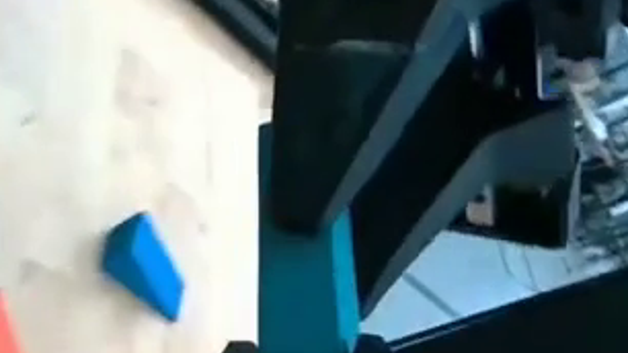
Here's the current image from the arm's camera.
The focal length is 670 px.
Nudge the blue block at (136, 259) a little leftward in the picture: are the long teal block at (308, 323) and the blue block at (136, 259) then further apart or closer together?
further apart
In a camera coordinate system whose z axis points into the scene, would the long teal block at (308, 323) sit at a lower z than the blue block at (136, 259)?
yes
To set a cup down right next to the blue block at (136, 259), which side of the image should it go on, right or left?
left
